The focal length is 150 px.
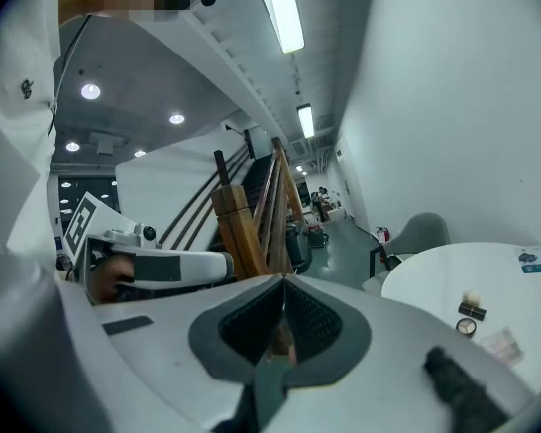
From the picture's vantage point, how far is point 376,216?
6.338ft

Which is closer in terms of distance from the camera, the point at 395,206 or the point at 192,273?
the point at 192,273

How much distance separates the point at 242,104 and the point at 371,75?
1.453 m

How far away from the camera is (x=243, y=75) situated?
4.022 feet

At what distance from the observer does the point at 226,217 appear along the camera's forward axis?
0.864 meters

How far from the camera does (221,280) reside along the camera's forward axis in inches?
4.65

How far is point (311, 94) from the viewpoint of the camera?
182.5 centimetres

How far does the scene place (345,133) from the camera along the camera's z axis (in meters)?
2.129

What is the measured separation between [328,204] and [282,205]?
10.076 feet

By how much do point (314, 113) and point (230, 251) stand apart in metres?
2.890

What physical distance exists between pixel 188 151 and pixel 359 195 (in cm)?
330.4

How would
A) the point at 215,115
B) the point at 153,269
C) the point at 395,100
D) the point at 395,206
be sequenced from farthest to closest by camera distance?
1. the point at 215,115
2. the point at 395,206
3. the point at 395,100
4. the point at 153,269

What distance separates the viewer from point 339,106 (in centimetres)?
186.6

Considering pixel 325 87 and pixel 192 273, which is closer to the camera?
pixel 192 273

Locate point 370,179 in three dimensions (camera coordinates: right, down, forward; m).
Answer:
(1.381, -0.493, 1.768)

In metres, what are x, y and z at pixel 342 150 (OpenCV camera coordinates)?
(1.479, -1.367, 2.685)

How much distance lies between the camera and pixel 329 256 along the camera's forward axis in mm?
2451

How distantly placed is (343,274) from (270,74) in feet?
8.800

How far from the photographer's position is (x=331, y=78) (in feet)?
4.857

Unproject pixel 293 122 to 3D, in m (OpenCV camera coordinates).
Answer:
(0.444, -1.898, 2.637)

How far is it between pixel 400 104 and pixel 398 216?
42.24 inches

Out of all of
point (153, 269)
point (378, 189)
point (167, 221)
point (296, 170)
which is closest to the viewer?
point (153, 269)

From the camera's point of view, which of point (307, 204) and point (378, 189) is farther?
point (307, 204)
